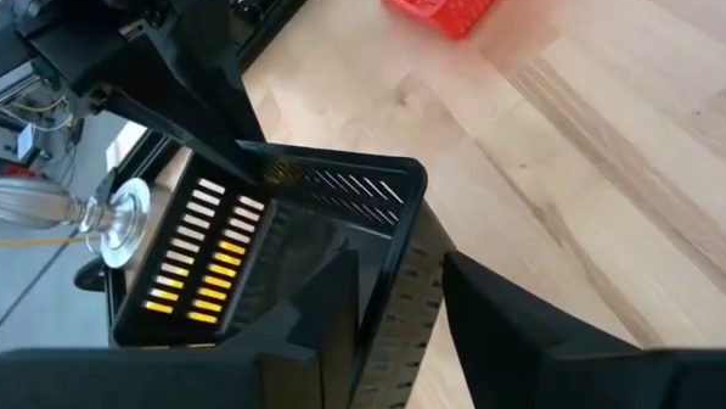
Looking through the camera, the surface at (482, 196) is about 28 cm away.
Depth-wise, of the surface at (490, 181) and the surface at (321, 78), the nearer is the surface at (490, 181).
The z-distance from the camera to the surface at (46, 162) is 381 cm.
